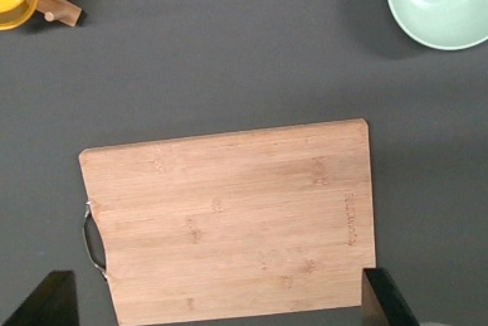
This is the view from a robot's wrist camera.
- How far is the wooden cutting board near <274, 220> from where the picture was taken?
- 22.7 inches
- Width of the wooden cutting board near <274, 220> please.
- 12.7 inches
